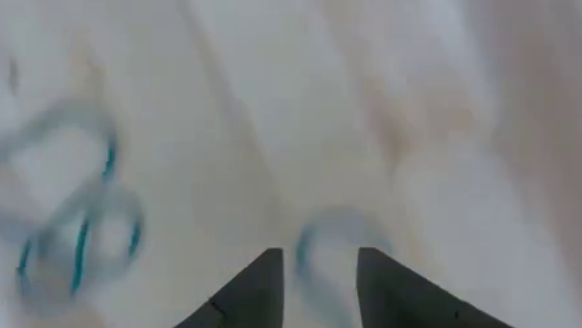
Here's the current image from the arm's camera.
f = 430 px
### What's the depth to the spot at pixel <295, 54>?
16.5 centimeters

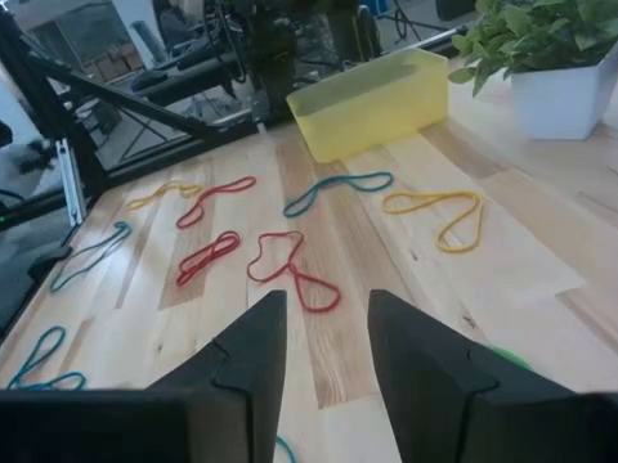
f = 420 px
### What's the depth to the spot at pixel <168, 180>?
66.1 centimeters

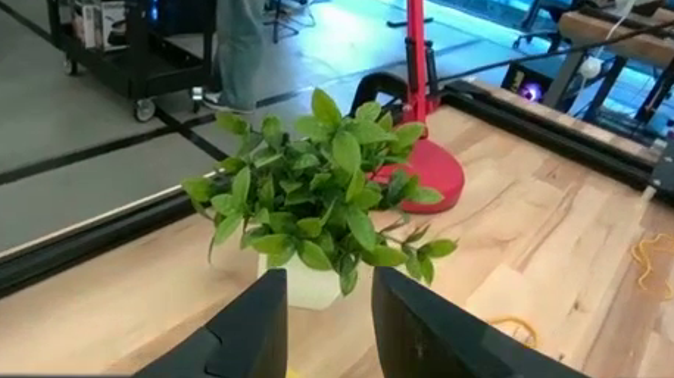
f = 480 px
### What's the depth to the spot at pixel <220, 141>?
224.7 centimeters

